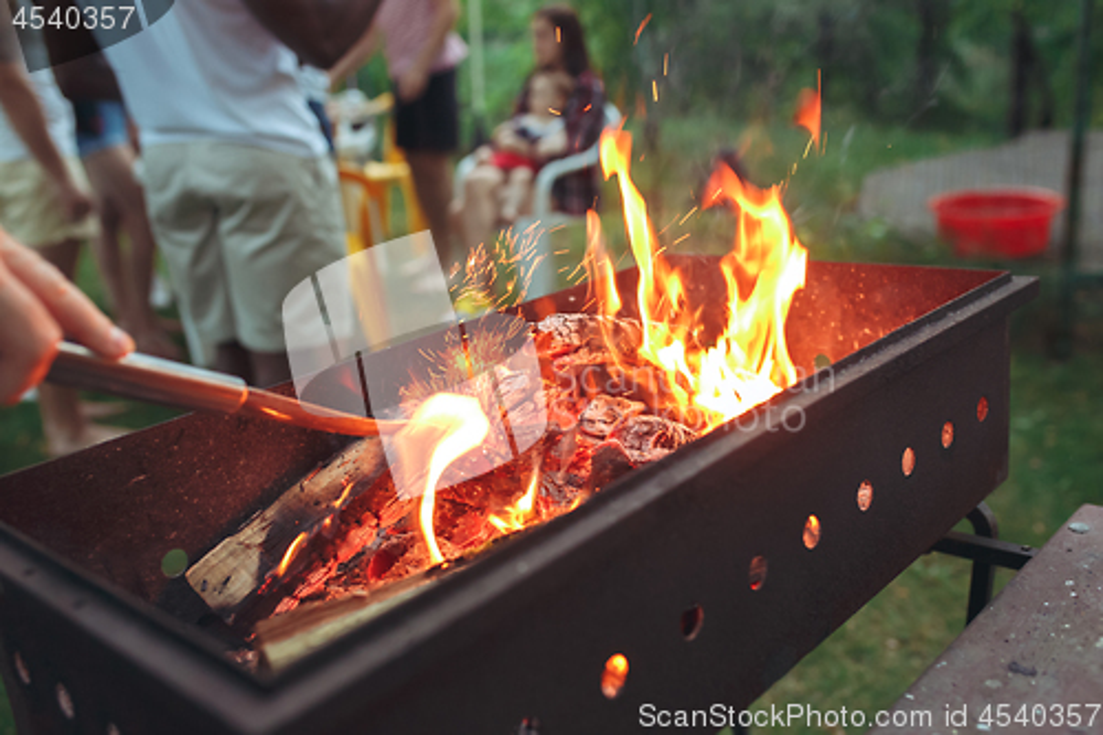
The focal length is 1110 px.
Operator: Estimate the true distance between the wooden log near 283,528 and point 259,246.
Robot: 0.529m
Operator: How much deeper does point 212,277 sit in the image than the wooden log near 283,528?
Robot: 0.494m
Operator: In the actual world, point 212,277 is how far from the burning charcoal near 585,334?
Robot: 0.552m
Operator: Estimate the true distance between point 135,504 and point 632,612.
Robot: 0.346m
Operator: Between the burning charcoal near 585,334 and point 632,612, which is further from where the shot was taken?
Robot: the burning charcoal near 585,334
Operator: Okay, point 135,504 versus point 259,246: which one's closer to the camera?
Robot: point 135,504
